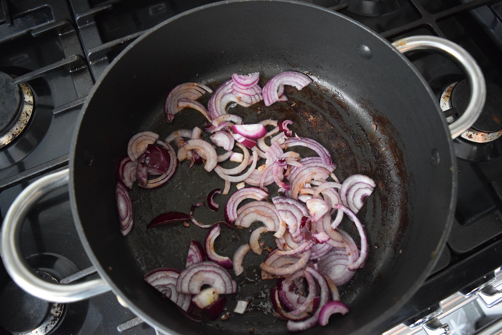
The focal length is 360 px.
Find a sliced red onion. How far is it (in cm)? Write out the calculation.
Location: (361, 234)
Edge pixels: (344, 206), (363, 264)
Size in the image = √((363 − 344)² + (264 − 206)²) = 61 px
Actual size ≈ 5.2 cm
Depth = focal length × actual size ÷ size in the image = 360 × 5.2 ÷ 61 = 30.7 cm
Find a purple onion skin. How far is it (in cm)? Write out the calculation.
Location: (168, 218)
Edge pixels: (148, 223), (189, 215)
Size in the image = √((189 − 148)² + (223 − 215)²) = 42 px
Actual size ≈ 3.5 cm
Depth = focal length × actual size ÷ size in the image = 360 × 3.5 ÷ 42 = 30.0 cm
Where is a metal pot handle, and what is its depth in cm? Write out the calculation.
Location: (463, 64)
Edge pixels: (426, 35), (479, 113)
Size in the image = √((479 − 426)² + (113 − 35)²) = 94 px
Actual size ≈ 6.6 cm
Depth = focal length × actual size ÷ size in the image = 360 × 6.6 ÷ 94 = 25.3 cm
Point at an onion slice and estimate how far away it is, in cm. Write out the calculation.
Location: (205, 278)
Edge pixels: (177, 277), (234, 281)
Size in the image = √((234 − 177)² + (281 − 277)²) = 57 px
Actual size ≈ 4.6 cm
Depth = focal length × actual size ÷ size in the image = 360 × 4.6 ÷ 57 = 29.1 cm
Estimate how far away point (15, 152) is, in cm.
30.3
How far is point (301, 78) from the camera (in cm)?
35.3
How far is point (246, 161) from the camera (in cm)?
33.1
